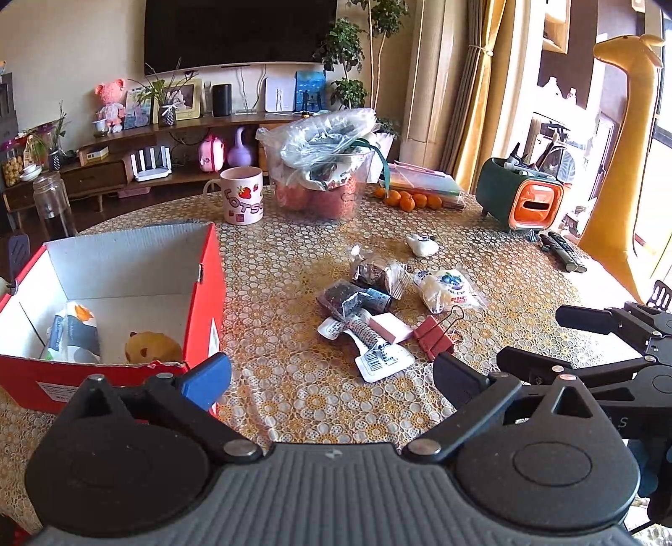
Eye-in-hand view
Check the photo: how much farther is the blueberry bun packet at column 447, row 288 than the barcode packet at column 380, row 359?
=> 57mm.
Check whether the distance from the camera to the red binder clip at column 435, row 336 exceeds 820mm.
=> No.
How far is the pink mug at column 244, row 195 away from the yellow toy at column 153, row 347?
=> 340mm.
Could you estimate how far the pink mug at column 244, row 195 is from the camera?
=> 533mm.
the pink block at column 391, row 328 vs the spot at pixel column 166, row 100, which is further away
=> The spot at pixel column 166, row 100.
Estimate how far the spot at pixel column 244, row 35 lies from the blueberry bun packet at column 447, row 288 in the physical scene.
=> 1896mm.
Depth of the yellow toy at column 153, row 347 from the viewer?
=> 270mm.
What's the distance from my viewpoint to the white pouch at column 74, row 332?
=> 268mm.
